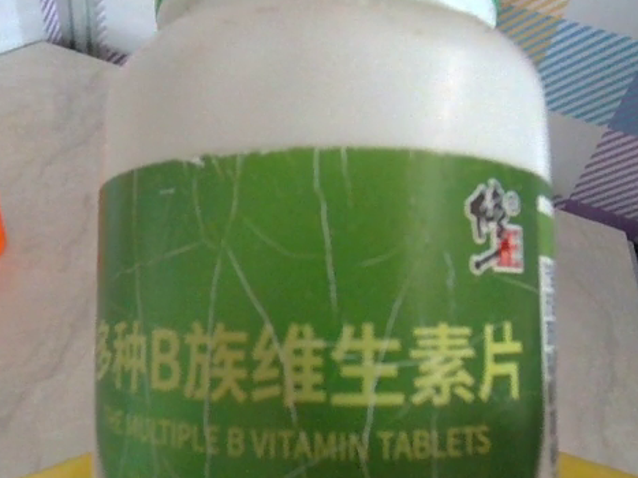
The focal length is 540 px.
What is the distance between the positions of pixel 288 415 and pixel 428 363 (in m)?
0.01

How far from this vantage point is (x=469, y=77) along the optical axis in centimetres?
5.7

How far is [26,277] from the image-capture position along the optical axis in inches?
13.89

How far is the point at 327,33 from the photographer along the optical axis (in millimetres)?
55

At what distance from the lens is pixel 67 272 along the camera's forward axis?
1.192 ft

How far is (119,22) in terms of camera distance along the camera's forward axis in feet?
2.27

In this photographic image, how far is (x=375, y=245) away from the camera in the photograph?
0.05 m

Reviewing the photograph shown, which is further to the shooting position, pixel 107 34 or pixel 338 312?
pixel 107 34

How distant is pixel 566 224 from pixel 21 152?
1.699ft

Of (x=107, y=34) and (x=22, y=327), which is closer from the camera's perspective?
(x=22, y=327)

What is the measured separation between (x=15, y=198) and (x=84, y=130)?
0.407 feet

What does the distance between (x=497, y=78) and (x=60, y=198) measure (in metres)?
0.43

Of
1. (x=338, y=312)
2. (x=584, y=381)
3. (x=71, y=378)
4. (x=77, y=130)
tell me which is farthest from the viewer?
(x=77, y=130)

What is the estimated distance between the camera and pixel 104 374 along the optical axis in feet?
0.20

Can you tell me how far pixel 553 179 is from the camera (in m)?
0.61

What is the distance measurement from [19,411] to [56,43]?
0.57m

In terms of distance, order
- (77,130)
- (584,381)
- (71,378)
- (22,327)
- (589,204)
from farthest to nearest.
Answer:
(589,204)
(77,130)
(584,381)
(22,327)
(71,378)

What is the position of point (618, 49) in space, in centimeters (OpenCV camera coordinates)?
(29.1, -18.4, 52.4)

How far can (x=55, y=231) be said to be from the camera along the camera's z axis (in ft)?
1.29

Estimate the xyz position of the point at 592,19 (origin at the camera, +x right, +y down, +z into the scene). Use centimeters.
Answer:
(26.3, -21.1, 51.9)

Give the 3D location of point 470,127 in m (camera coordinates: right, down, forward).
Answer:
(0.016, -0.011, 0.056)

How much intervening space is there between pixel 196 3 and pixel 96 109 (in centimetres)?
54.0
